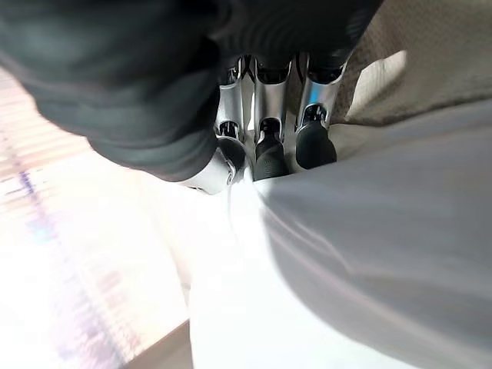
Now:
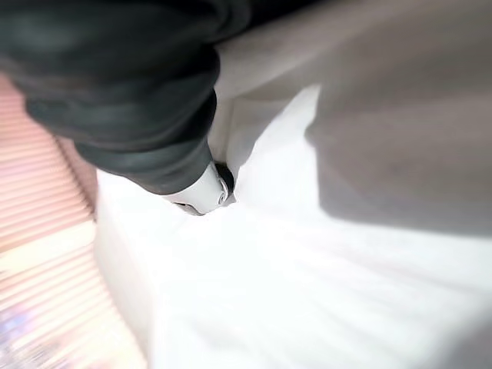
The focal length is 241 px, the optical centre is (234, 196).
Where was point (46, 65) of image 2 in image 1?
on the gripper
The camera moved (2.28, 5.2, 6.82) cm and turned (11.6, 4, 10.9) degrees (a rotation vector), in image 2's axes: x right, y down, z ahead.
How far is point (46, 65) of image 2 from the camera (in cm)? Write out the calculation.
Match in image 1: it moves with the camera, so can't triangulate
Estimated depth ~ 5.3 cm
